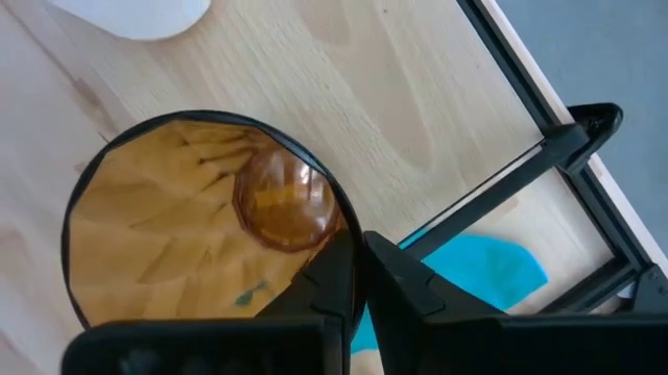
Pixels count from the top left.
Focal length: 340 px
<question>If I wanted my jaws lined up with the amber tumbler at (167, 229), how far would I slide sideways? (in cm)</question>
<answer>6.6 centimetres left</answer>
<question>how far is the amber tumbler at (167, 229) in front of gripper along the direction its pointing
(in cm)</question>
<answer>0.5 centimetres</answer>
